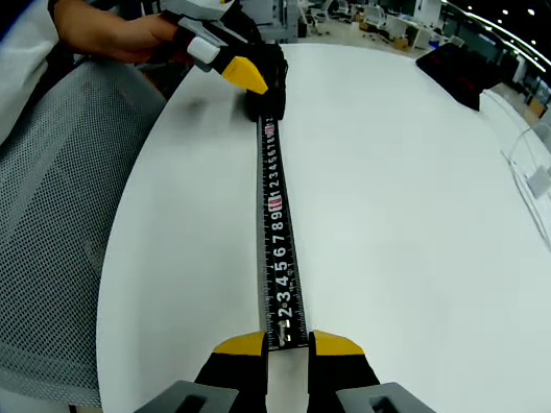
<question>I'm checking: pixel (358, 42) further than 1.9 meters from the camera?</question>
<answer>Yes.</answer>
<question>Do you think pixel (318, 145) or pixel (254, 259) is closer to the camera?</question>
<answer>pixel (254, 259)</answer>
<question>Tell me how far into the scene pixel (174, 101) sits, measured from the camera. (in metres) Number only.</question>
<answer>0.305</answer>
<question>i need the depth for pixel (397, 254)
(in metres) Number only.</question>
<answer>0.151</answer>
